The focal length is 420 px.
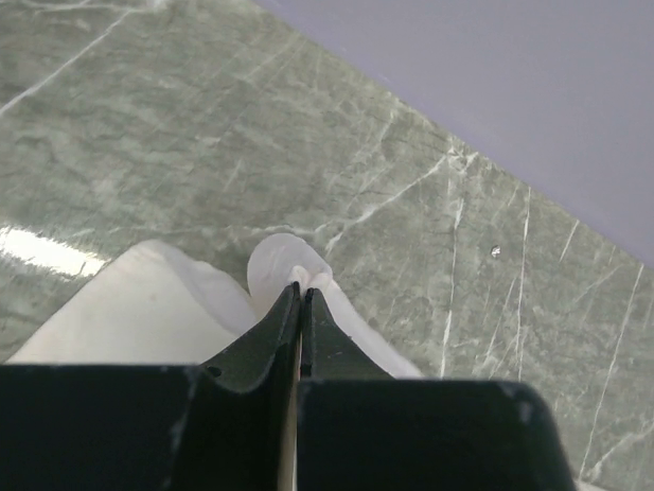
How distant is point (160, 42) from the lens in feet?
0.949

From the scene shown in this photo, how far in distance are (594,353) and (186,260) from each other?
0.480m

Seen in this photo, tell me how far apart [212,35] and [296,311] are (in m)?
0.268

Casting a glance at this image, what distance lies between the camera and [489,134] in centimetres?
40.0

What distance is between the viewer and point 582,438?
1.545 feet

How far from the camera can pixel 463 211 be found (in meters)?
0.412

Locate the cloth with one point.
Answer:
(302, 275)

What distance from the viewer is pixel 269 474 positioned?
69mm

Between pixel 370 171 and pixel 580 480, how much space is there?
0.423 m

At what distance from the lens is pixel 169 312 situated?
277 millimetres

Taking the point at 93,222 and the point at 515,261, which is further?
the point at 515,261

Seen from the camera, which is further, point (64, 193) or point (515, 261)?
point (515, 261)

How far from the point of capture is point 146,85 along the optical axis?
0.283 m

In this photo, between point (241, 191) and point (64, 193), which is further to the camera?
point (241, 191)

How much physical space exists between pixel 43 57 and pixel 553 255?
50.4cm

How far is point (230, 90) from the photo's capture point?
0.310m

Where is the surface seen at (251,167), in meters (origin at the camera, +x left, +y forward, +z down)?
(0.057, 0.313, -0.059)

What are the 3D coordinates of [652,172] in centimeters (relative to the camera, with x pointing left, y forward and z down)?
(-29.8, 38.0, -6.7)
